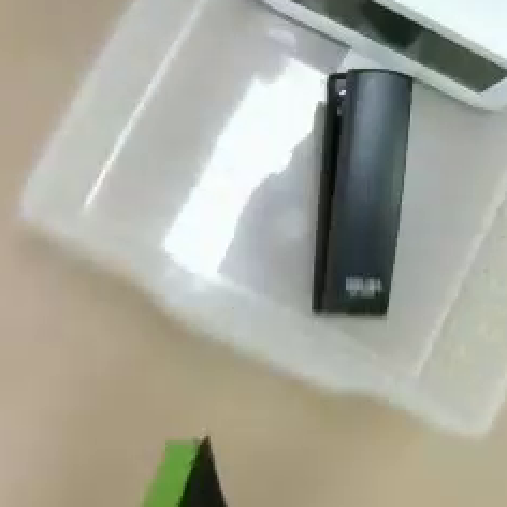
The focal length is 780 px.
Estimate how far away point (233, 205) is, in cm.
37.1
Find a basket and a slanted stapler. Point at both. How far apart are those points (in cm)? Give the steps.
Basket: at (222, 172), depth ≈ 37.1 cm
Slanted stapler: at (361, 194), depth ≈ 35.3 cm
Offset in the image plane ≈ 6.8 cm
Depth offset = 37.1 - 35.3 = 1.8 cm
Straight-line distance = sqrt(offset in the image plane^2 + depth offset^2) = sqrt(6.8^2 + 1.8^2) = 7.0 cm
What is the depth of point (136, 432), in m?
0.35
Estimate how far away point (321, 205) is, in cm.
37.5
